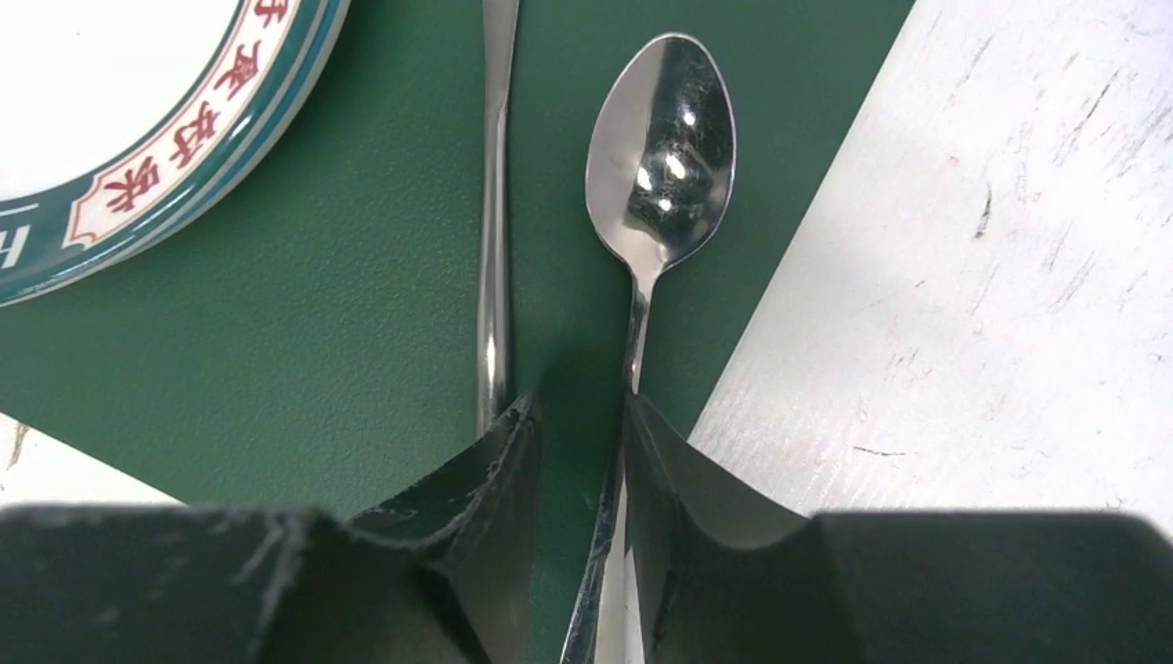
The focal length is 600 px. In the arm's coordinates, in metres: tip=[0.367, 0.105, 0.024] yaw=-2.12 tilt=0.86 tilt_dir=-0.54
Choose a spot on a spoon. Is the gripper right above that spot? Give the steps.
Spoon: pixel (661, 155)
Spot straight below the gripper: (583, 403)
Gap right in the picture ≈ 0.020 m
Gap up in the picture ≈ 0.060 m
Picture right, in the arm's axes = (cos(yaw), sin(yaw)) = (cos(-2.12), sin(-2.12)) = (-0.522, -0.853)
Picture up, in the arm's axes = (-sin(yaw), cos(yaw)) = (0.853, -0.522)
Move = gap right * picture right + gap up * picture up = 0.020 * (-0.522, -0.853) + 0.060 * (0.853, -0.522) = (0.041, -0.048) m
Target = tip + move = (0.367, 0.105) + (0.041, -0.048) = (0.408, 0.057) m
Length of the move = sqrt(0.041^2 + (-0.048)^2) = 0.063 m
Lined up (within 0.02 m)? 0.063 >= 0.02, so no
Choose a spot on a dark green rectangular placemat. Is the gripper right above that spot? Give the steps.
Dark green rectangular placemat: pixel (246, 365)
Spot straight below the gripper: (583, 403)
Gap right in the picture ≈ -0.091 m
Gap up in the picture ≈ 0.010 m
Picture right, in the arm's axes = (cos(yaw), sin(yaw)) = (cos(-2.12), sin(-2.12)) = (-0.522, -0.853)
Picture up, in the arm's axes = (-sin(yaw), cos(yaw)) = (0.853, -0.522)
Move = gap right * picture right + gap up * picture up = -0.091 * (-0.522, -0.853) + 0.010 * (0.853, -0.522) = (0.056, 0.072) m
Target = tip + move = (0.367, 0.105) + (0.056, 0.072) = (0.423, 0.177) m
Length of the move = sqrt(0.056^2 + 0.072^2) = 0.091 m
Lined up (within 0.02 m)? 0.091 >= 0.02, so no
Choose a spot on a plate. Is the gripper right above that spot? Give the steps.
Plate: pixel (165, 83)
Spot straight below the gripper: (583, 403)
Gap right in the picture ≈ -0.105 m
Gap up in the picture ≈ 0.081 m
Picture right, in the arm's axes = (cos(yaw), sin(yaw)) = (cos(-2.12), sin(-2.12)) = (-0.522, -0.853)
Picture up, in the arm's axes = (-sin(yaw), cos(yaw)) = (0.853, -0.522)
Move = gap right * picture right + gap up * picture up = -0.105 * (-0.522, -0.853) + 0.081 * (0.853, -0.522) = (0.124, 0.047) m
Target = tip + move = (0.367, 0.105) + (0.124, 0.047) = (0.491, 0.152) m
Length of the move = sqrt(0.124^2 + 0.047^2) = 0.133 m
Lined up (within 0.02 m)? 0.133 >= 0.02, so no
